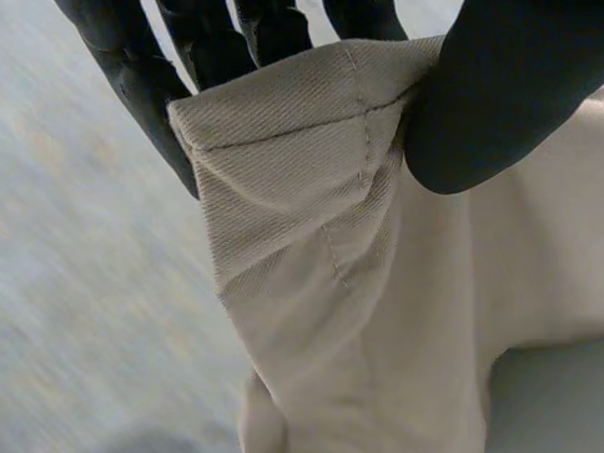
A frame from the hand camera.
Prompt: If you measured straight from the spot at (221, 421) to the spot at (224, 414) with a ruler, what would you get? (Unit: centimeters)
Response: about 0.9cm

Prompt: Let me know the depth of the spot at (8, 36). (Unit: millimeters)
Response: about 586mm

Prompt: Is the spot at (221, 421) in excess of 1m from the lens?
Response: no

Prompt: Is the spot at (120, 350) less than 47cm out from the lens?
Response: no

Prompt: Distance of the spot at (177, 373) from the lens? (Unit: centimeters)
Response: about 63.6cm

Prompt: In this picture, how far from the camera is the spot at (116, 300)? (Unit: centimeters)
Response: about 62.0cm

